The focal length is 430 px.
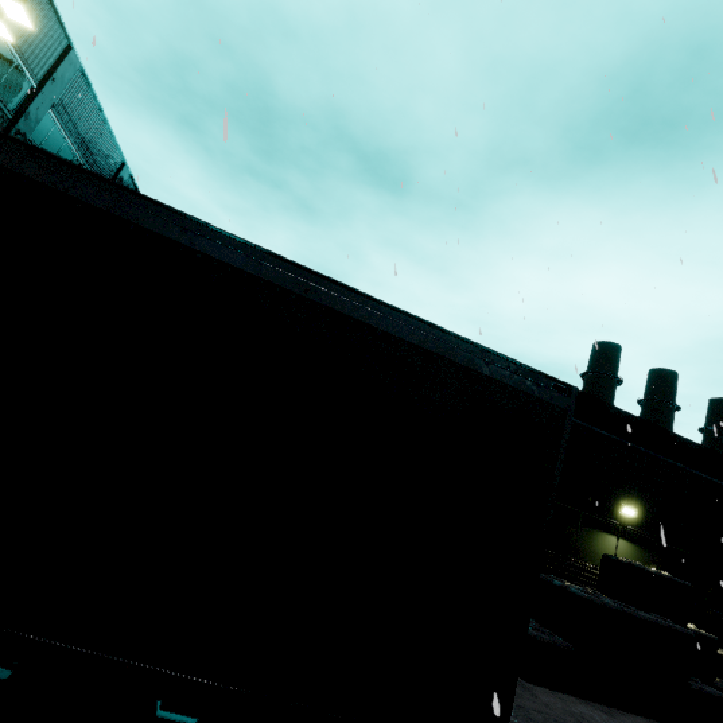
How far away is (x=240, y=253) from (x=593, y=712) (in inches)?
398

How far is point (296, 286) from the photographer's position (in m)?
3.24

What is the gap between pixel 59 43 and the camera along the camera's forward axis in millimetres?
17493

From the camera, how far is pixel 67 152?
68.7 feet

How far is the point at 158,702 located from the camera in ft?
14.6

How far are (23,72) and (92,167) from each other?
6690mm

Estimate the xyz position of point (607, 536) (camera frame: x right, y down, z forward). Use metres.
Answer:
(7.84, 5.49, 13.70)

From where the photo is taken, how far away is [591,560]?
13.4 m

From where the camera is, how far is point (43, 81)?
17372 mm

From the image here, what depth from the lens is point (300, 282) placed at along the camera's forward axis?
3.26 meters

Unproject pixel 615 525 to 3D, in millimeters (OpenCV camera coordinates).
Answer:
(8186, 5205, 13833)

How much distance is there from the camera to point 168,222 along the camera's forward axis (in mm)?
3096

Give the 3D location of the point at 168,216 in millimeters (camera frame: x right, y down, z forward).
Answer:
(-1409, -1082, 3155)

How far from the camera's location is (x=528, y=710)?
707 centimetres
